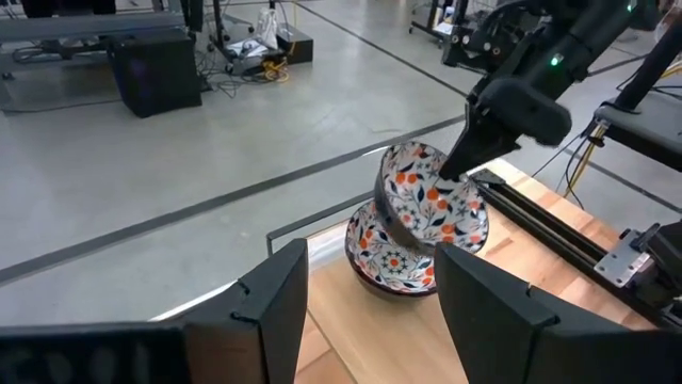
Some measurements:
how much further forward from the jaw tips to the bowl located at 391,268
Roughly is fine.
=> Looks like 24 centimeters.
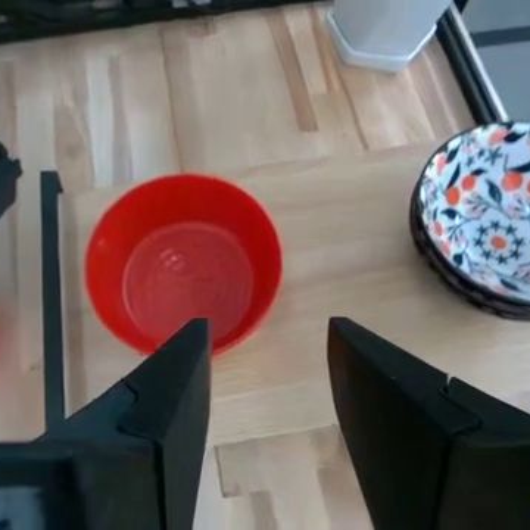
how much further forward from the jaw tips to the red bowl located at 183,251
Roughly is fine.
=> Looks like 21 centimeters.
